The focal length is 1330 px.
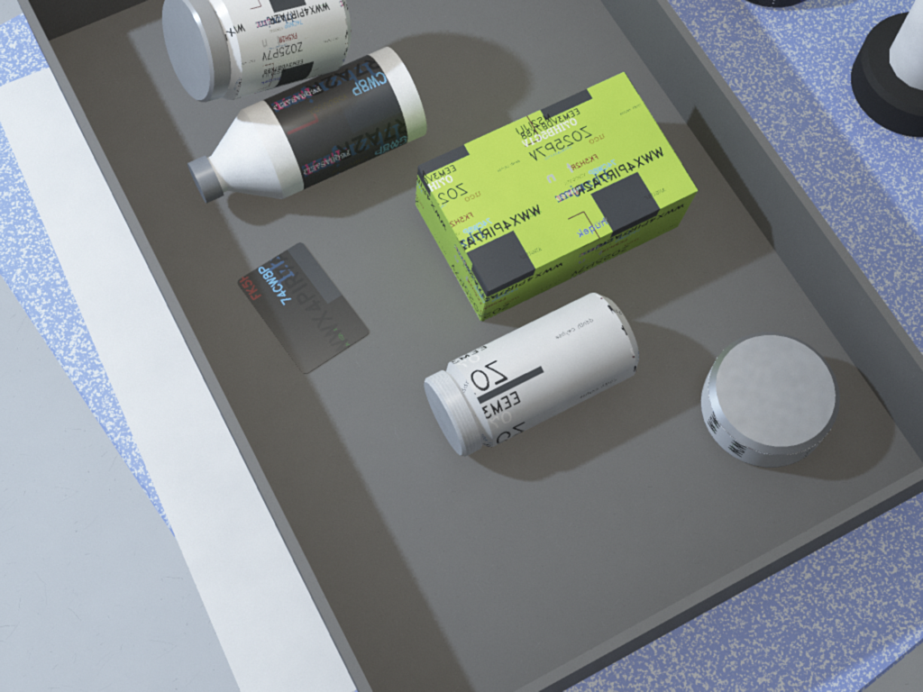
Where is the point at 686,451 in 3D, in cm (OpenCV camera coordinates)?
(14.8, 7.0, 87.5)

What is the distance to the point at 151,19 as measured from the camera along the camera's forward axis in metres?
1.002

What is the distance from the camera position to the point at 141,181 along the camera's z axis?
3.109 ft

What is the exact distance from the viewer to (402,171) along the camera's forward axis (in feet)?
3.129

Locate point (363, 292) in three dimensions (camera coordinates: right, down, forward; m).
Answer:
(-0.067, -0.037, 0.916)

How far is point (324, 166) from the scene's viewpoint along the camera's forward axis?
0.907m

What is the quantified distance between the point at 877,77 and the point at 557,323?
1.035 feet

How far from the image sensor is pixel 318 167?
90.5 centimetres

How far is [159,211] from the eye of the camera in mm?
939

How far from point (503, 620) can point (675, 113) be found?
0.395m

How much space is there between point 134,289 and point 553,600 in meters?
0.356

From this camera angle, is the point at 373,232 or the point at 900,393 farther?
the point at 373,232

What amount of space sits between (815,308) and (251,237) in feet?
1.295

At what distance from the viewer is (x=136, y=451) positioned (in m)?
0.872

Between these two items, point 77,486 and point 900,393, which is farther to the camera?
point 77,486

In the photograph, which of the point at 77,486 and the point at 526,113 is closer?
the point at 526,113

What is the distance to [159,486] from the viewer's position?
0.863 m
